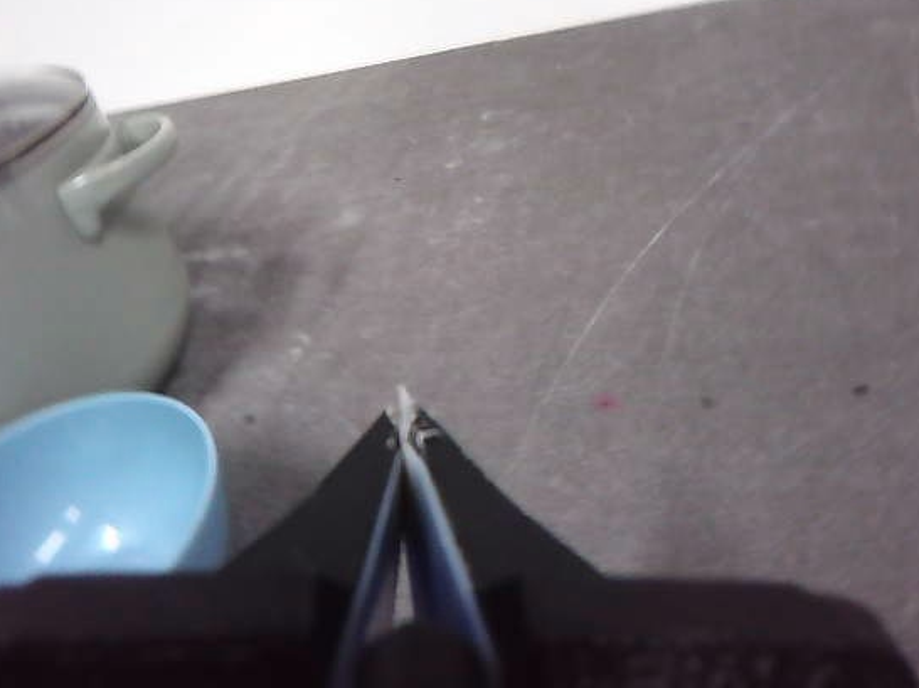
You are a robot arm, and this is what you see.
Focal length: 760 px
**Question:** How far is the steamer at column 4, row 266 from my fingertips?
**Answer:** 21.6 centimetres

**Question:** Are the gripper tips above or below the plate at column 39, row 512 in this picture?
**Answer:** above

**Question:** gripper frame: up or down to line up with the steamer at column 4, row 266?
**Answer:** down

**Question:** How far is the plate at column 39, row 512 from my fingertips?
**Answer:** 21.8 centimetres

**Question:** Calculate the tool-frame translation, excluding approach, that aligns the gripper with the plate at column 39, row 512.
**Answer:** left by 13.9 centimetres, down by 11.4 centimetres

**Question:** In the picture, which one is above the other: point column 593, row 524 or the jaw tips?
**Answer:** the jaw tips

